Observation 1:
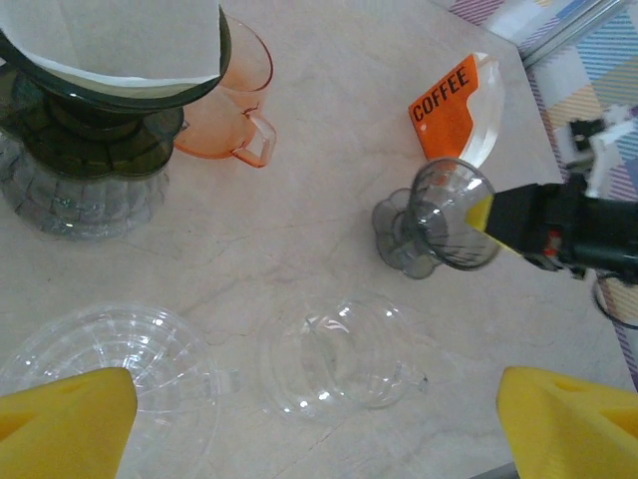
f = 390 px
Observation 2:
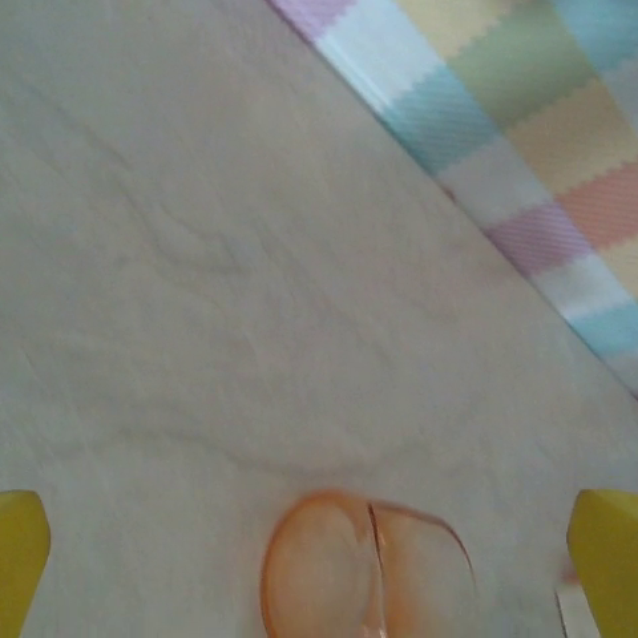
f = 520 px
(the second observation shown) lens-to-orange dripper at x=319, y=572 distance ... 12.6 in
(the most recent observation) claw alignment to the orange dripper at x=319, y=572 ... right: 0.4 in, down: 8.2 in
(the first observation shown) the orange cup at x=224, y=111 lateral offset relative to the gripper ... left: 3.3 in
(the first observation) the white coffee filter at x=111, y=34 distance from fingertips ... 5.9 in
